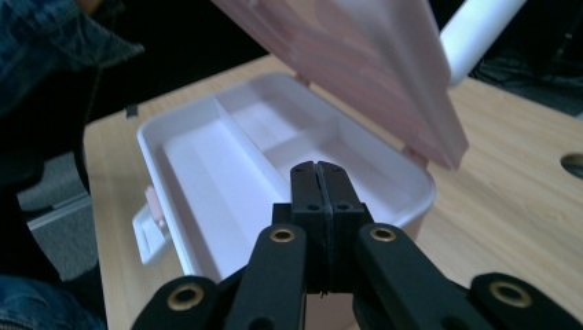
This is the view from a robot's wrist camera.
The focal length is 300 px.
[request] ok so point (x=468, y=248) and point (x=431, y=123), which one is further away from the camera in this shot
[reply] point (x=468, y=248)
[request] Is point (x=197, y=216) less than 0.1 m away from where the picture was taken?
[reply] No
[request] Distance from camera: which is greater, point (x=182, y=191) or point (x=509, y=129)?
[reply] point (x=509, y=129)
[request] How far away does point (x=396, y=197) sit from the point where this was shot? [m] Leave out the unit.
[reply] 0.209
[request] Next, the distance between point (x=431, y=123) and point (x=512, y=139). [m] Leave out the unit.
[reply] 0.325
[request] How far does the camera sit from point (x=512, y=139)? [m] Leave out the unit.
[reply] 0.386
